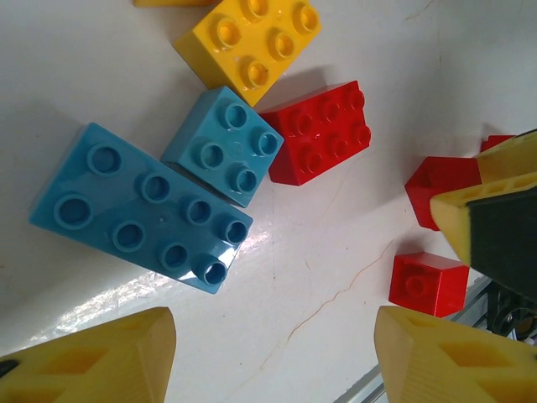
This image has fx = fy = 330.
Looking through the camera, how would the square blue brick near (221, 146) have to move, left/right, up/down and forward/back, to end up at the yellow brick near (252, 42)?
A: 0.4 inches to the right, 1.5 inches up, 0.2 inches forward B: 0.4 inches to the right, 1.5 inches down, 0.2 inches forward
A

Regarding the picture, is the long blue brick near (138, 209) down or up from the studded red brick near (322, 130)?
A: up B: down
B

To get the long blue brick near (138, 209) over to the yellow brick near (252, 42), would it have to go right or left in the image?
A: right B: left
A

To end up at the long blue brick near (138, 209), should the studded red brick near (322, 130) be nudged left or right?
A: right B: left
B

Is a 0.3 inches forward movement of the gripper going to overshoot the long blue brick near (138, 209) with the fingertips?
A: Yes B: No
B

